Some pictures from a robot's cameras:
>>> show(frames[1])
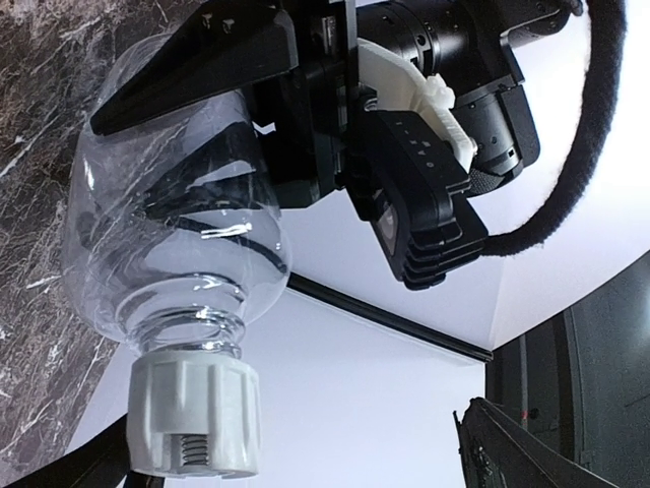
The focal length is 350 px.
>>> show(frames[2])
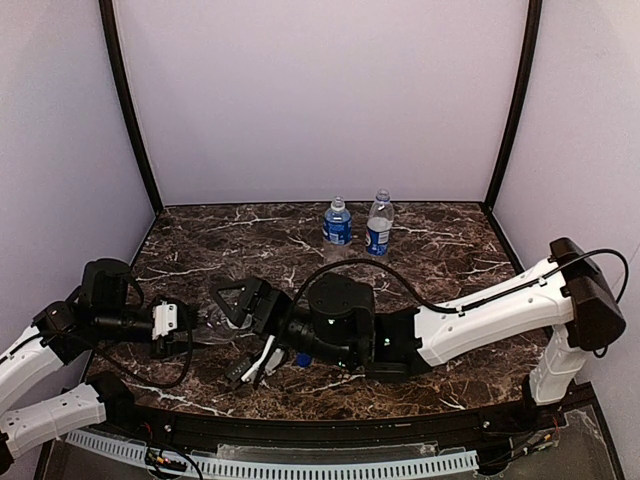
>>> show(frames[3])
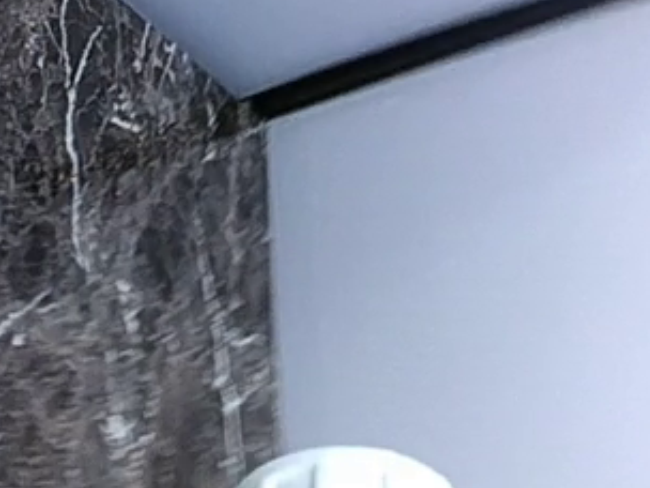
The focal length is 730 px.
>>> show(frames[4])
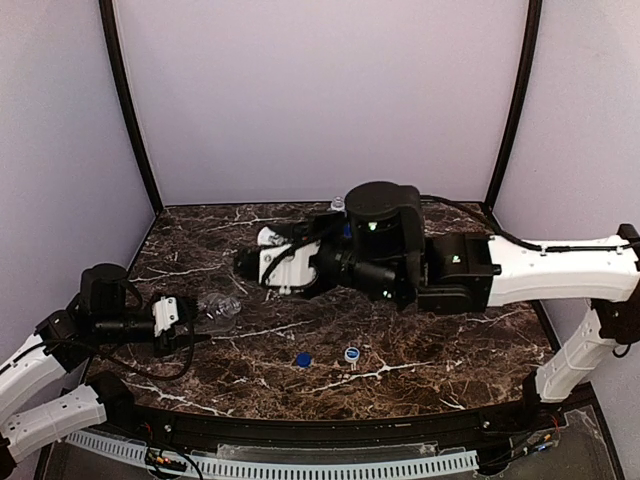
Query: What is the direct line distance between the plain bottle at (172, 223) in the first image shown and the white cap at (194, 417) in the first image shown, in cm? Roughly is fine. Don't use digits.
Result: five centimetres
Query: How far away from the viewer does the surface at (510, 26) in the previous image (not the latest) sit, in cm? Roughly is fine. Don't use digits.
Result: eighty centimetres
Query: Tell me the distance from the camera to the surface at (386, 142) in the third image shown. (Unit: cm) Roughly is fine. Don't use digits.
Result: eighty-four centimetres
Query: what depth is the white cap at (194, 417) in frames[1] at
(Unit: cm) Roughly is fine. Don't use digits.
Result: six centimetres
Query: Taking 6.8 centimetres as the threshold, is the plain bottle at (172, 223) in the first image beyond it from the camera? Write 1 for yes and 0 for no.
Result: 1
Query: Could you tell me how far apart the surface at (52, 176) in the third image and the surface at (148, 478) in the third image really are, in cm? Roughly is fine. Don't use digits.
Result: twenty-five centimetres
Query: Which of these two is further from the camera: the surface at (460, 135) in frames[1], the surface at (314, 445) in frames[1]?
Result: the surface at (314, 445) in frames[1]
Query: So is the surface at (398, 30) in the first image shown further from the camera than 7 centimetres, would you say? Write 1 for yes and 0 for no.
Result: 1
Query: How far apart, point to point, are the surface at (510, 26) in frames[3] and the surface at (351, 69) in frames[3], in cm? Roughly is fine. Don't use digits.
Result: twenty centimetres
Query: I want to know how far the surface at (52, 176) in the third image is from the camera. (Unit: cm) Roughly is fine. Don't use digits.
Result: fifty-three centimetres
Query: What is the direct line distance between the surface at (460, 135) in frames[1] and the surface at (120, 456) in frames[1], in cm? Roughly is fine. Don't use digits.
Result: twelve centimetres
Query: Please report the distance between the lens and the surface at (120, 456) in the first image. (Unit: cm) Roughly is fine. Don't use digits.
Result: six centimetres
